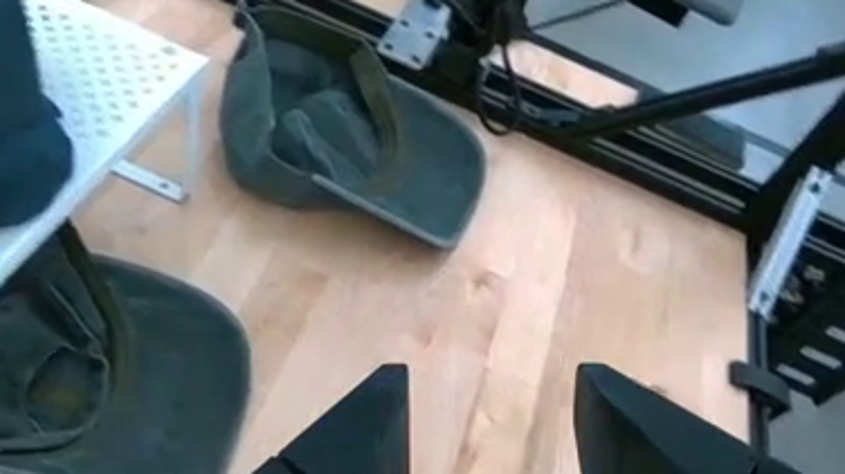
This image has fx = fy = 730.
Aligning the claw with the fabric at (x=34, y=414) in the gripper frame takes 24.6 centimetres left and 18.2 centimetres down.
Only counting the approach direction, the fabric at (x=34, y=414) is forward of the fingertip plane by 28.5 centimetres.
